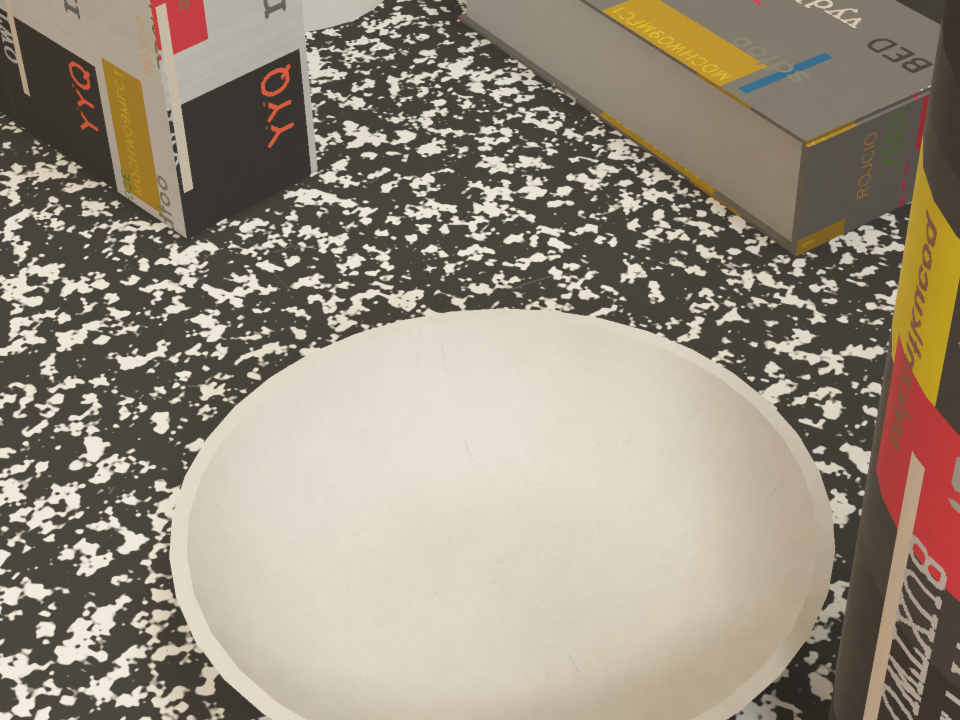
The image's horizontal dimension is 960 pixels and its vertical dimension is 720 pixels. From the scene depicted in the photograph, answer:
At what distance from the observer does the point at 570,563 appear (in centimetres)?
33.4

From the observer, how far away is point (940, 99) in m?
0.19

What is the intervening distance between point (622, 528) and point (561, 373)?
3.5 cm

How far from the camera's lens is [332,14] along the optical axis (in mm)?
497

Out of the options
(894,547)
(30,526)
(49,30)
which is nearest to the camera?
(894,547)

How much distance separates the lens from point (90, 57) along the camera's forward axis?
1.360 ft

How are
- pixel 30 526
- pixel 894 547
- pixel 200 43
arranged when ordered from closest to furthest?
pixel 894 547, pixel 30 526, pixel 200 43

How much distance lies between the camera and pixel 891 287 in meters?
0.40

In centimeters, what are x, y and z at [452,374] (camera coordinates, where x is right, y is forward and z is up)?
(-0.5, 35.7, -0.3)

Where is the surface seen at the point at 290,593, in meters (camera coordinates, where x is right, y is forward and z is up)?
(-0.035, 0.325, -0.043)

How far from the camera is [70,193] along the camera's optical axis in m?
0.44

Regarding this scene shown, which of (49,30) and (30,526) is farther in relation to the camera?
(49,30)

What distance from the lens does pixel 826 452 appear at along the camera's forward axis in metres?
0.36

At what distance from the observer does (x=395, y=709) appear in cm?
30.7

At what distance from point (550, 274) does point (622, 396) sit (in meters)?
0.06

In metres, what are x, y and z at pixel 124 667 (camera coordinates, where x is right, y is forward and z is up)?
(-0.064, 0.322, -0.055)

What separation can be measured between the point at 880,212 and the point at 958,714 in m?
0.22

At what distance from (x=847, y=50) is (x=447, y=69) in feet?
0.37

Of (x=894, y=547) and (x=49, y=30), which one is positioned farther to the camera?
(x=49, y=30)

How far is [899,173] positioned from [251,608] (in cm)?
19.5

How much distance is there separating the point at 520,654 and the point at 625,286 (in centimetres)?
11.5

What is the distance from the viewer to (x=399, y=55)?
19.16 inches

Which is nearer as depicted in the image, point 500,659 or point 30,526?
point 500,659
